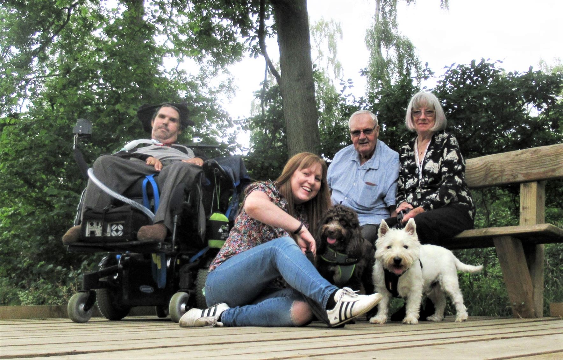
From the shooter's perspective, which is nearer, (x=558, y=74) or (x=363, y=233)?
(x=363, y=233)

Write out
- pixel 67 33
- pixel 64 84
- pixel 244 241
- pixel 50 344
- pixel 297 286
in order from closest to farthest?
pixel 50 344
pixel 297 286
pixel 244 241
pixel 64 84
pixel 67 33

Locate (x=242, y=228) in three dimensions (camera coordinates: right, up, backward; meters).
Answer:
(-0.25, -0.30, -3.75)

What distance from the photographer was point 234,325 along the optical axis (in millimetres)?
3559

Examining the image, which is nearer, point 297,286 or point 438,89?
point 297,286

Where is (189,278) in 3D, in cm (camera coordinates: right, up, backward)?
(-70, -75, -454)

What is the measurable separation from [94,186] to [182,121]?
1305 mm

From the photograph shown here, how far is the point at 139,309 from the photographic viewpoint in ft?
20.8

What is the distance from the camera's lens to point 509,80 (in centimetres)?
620

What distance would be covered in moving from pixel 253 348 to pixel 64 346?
0.74 metres

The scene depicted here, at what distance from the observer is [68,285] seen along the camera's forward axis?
7.42m

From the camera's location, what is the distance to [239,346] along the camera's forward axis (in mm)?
2240

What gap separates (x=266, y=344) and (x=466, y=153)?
4.75m

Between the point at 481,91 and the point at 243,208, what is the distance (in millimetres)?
3498

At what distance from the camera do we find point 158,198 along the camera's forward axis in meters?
4.43

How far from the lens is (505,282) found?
4.09m

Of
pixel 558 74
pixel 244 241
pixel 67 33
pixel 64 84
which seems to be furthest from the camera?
pixel 67 33

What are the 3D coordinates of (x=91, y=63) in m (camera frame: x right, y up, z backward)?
(-2.63, 1.61, -8.27)

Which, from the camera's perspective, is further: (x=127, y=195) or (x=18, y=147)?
(x=18, y=147)

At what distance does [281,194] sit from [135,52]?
5.52 meters

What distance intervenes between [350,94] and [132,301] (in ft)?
13.4

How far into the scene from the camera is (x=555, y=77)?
605cm

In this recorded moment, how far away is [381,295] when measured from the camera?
2.95 metres
